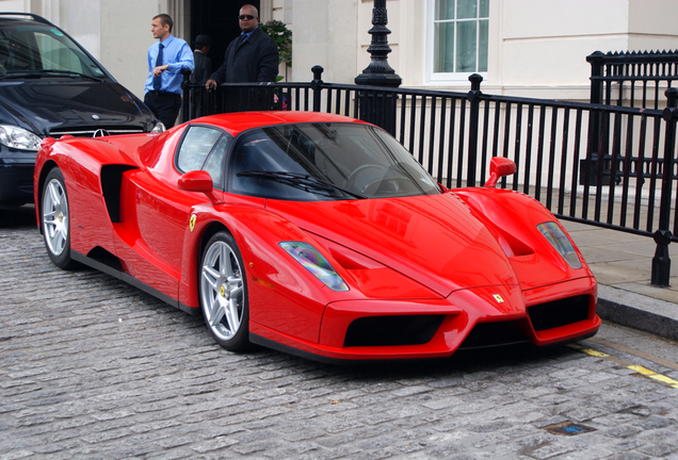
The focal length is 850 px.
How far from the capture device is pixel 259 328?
435 cm

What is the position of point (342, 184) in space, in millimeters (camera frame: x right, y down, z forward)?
(22, -262, 4922)

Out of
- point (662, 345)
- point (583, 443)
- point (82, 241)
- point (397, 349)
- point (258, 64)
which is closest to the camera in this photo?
point (583, 443)

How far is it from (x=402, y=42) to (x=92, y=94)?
17.6 ft

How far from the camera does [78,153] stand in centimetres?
634

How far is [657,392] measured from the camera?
4.08m

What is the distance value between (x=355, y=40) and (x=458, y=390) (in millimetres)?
10446

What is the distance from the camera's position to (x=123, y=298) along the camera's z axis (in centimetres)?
582

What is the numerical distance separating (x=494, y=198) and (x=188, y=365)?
2140 millimetres

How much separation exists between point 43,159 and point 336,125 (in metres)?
2.74

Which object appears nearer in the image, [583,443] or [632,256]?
[583,443]

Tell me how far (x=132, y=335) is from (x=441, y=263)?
1.90 meters

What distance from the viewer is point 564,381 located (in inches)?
165

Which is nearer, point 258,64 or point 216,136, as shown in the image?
point 216,136

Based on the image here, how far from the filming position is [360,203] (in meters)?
4.77

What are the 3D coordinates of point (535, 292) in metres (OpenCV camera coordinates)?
(1.01, 0.32, 4.38)

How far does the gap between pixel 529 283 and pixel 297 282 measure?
1233 millimetres

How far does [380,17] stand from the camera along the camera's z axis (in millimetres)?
8781

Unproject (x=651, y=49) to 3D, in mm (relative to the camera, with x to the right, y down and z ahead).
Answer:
(3696, -2135, 10047)

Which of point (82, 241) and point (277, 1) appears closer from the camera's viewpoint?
point (82, 241)

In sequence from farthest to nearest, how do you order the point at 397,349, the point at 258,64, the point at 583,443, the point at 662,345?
the point at 258,64 > the point at 662,345 > the point at 397,349 > the point at 583,443

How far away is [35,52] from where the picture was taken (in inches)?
375

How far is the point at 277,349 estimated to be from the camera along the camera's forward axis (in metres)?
4.28
